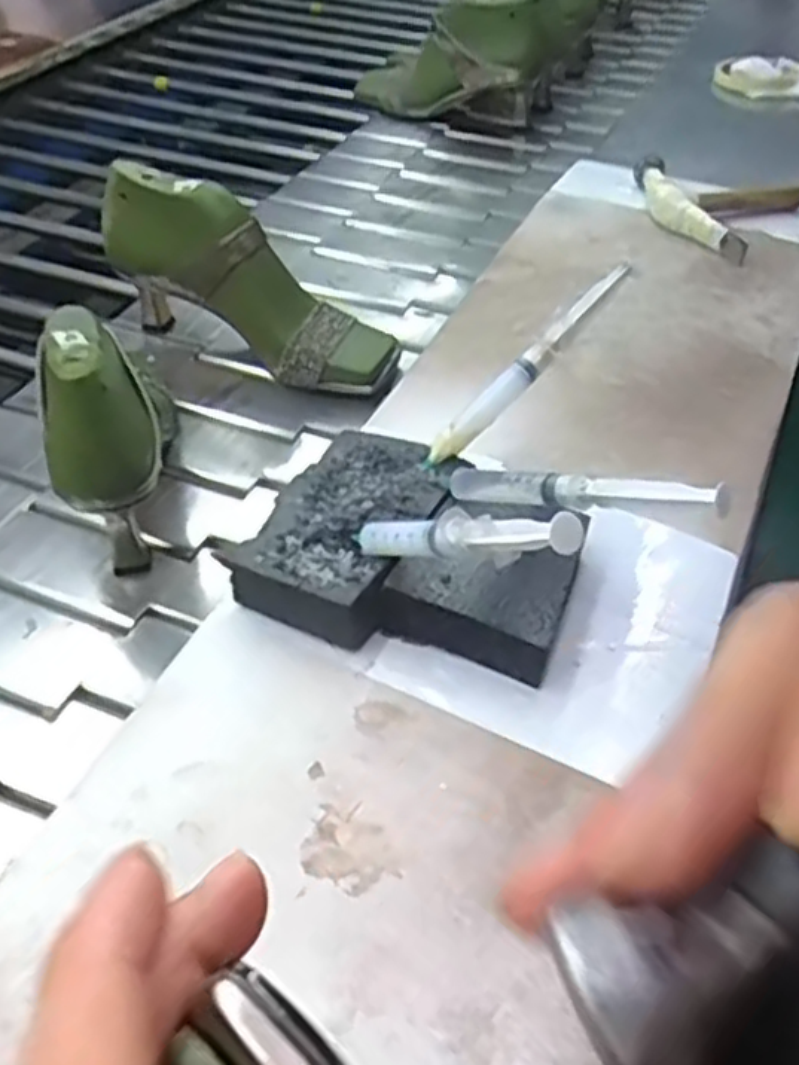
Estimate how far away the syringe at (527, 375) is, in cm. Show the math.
Endpoints: (428, 464), (629, 268)
True size ≈ 16.0 cm
Size in the image = √((629 − 428)² + (464 − 268)²) = 281 px
Focal length ≈ 940 px
Depth = focal length × true size / size in the image = 940 × 16.0 / 281 = 53.5 cm
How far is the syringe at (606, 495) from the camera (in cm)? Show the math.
Endpoints: (448, 484), (730, 500)
True size ≈ 13.8 cm
Size in the image = √((730 − 448)² + (500 − 484)²) = 282 px
Depth = focal length × true size / size in the image = 940 × 13.8 / 282 = 46.0 cm
